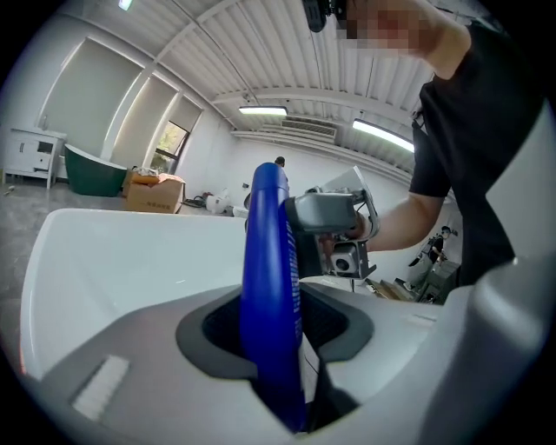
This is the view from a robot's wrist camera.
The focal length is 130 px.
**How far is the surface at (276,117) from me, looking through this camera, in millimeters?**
2885 millimeters or so.

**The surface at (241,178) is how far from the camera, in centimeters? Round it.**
About 404 centimeters from the camera.

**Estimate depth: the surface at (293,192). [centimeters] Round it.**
Around 353 centimeters.

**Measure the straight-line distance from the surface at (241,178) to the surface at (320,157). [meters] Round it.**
About 2.45 meters, straight-line.

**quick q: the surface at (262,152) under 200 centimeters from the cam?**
no

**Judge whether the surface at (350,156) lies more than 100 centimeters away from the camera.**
yes

